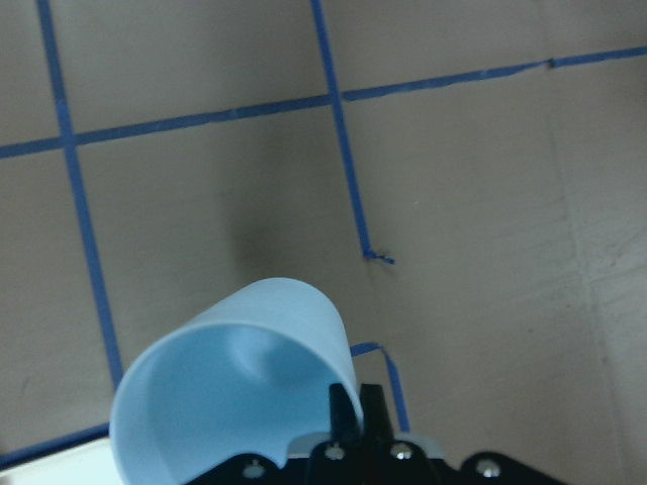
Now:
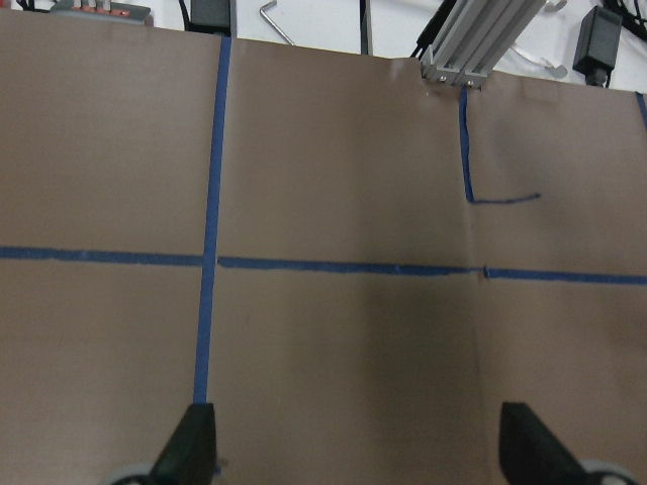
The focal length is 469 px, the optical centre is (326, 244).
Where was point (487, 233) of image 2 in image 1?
[543, 32]
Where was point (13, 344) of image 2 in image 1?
[207, 200]
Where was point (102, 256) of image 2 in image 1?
[247, 114]
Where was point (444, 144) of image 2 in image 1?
out of view
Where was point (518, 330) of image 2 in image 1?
[576, 110]
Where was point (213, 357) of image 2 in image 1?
[359, 178]
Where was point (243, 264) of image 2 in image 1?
[359, 98]
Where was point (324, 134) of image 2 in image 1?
out of view
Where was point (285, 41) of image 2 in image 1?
out of view
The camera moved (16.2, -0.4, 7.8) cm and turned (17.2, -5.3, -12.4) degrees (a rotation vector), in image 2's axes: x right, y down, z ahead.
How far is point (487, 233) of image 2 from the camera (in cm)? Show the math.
Same point in image 1: (543, 32)
Lens distortion: small
Without the rotation = (543, 32) rotated by (-17.2, 5.3, 12.4) degrees = (606, 232)
Disparity in x = 606 − 487 = 119 px
Pixels from centre = 606 − 326 = 280 px
Depth = (focal length × move right − pixels from centre × move ahead) / disparity = (469 × 16.2 − 280 × 7.8) / 119 = (7597.8 − 2184) / 119 = 5413.8 / 119 = 45.5 cm
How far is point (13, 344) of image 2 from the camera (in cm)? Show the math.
Same point in image 1: (207, 200)
Lens distortion: small
Without the rotation = (207, 200) rotated by (-17.2, 5.3, 12.4) degrees = (248, 321)
Disparity in x = 248 − 13 = 235 px
Pixels from centre = 248 − 326 = -78 px
Depth = (focal length × move right − pixels from centre × move ahead) / disparity = (469 × 16.2 − (-78) × 7.8) / 235 = (7597.8 − (-608.4)) / 235 = 8206.2 / 235 = 34.9 cm
